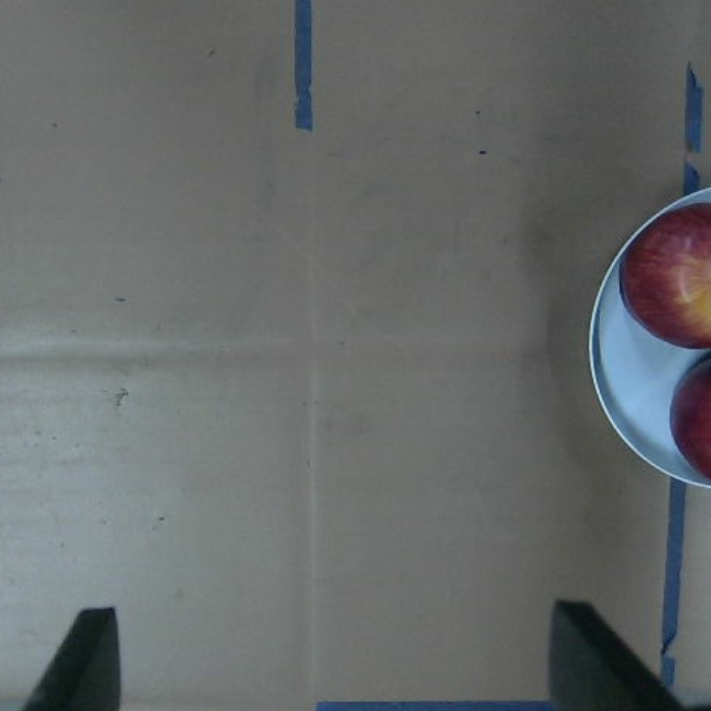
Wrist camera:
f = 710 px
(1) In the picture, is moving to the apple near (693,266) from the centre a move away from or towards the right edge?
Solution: towards
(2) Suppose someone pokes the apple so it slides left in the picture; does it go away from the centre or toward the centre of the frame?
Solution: toward the centre
